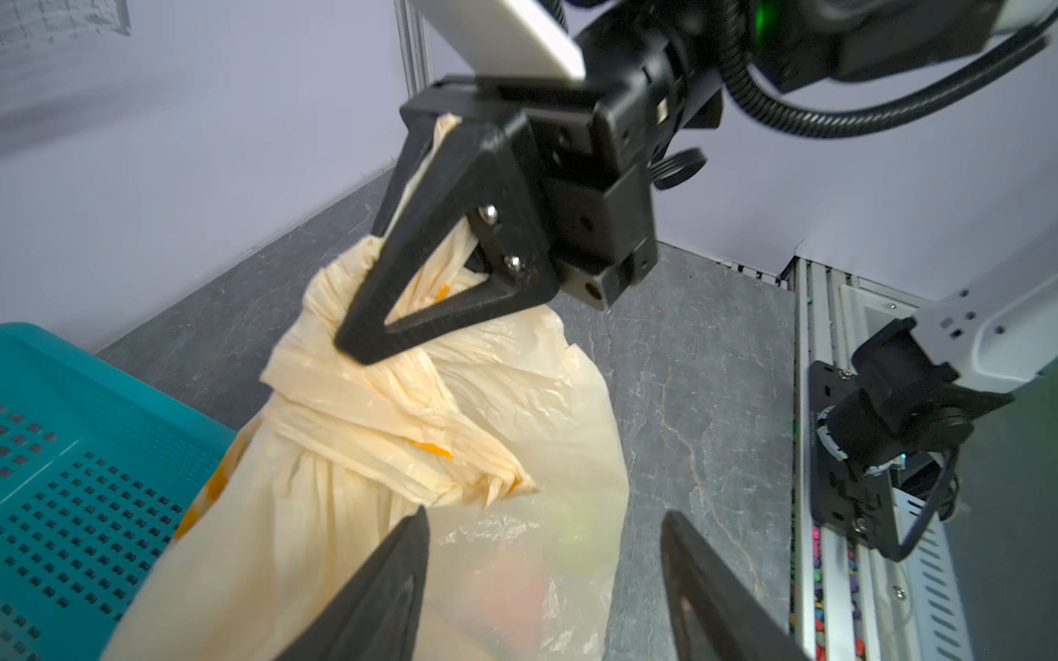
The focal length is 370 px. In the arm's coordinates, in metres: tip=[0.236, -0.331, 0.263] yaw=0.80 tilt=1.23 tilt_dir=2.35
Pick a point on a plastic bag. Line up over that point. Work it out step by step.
Plastic bag: pixel (471, 428)
Spot straight below the gripper: (512, 650)
Error right in the picture ≈ -0.021 m
Error up in the picture ≈ 0.043 m
Picture right, in the arm's axes = (cos(yaw), sin(yaw)) = (cos(0.80), sin(0.80)) = (0.697, 0.717)
Picture up, in the arm's axes = (-sin(yaw), cos(yaw)) = (-0.717, 0.697)
Move = error right × picture right + error up × picture up = -0.021 × (0.697, 0.717) + 0.043 × (-0.717, 0.697) = (-0.045, 0.015) m
New position = tip + move = (0.236, -0.331) + (-0.045, 0.015) = (0.191, -0.316) m
Distance to move = √((-0.045)² + 0.015²) = 0.047 m
Lined up before moving (within 0.02 m)? 0.047 ≥ 0.02, so no
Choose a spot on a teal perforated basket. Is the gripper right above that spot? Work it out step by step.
Teal perforated basket: pixel (112, 455)
Spot straight below the gripper: (512, 650)
Error right in the picture ≈ -0.359 m
Error up in the picture ≈ 0.129 m
Picture right, in the arm's axes = (cos(yaw), sin(yaw)) = (cos(0.80), sin(0.80)) = (0.697, 0.717)
Picture up, in the arm's axes = (-sin(yaw), cos(yaw)) = (-0.717, 0.697)
Move = error right × picture right + error up × picture up = -0.359 × (0.697, 0.717) + 0.129 × (-0.717, 0.697) = (-0.343, -0.167) m
New position = tip + move = (0.236, -0.331) + (-0.343, -0.167) = (-0.107, -0.498) m
Distance to move = √((-0.343)² + (-0.167)²) = 0.381 m
Lined up (within 0.02 m)? 0.381 ≥ 0.02, so no
